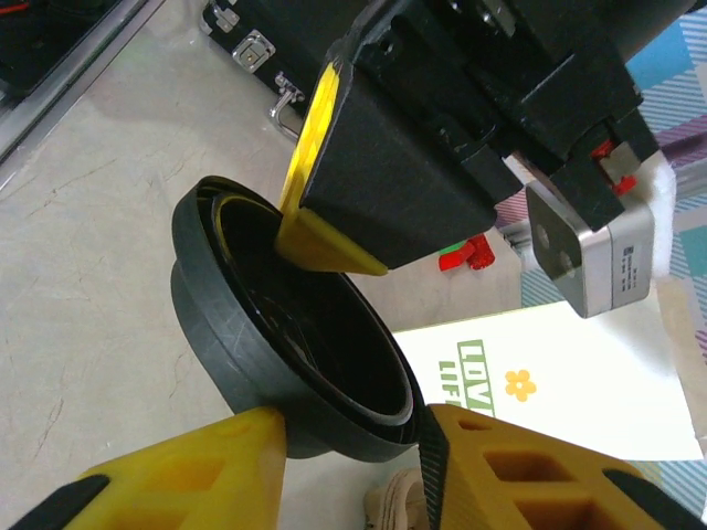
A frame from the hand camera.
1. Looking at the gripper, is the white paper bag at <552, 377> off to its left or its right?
Right
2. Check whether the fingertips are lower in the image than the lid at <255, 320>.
Yes
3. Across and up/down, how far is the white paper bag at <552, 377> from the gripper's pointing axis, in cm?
Right 15.1 cm and down 14.5 cm
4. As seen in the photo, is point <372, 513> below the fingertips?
Yes
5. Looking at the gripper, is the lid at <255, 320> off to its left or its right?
Left
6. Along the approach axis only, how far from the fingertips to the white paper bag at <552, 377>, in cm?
~18.6 cm
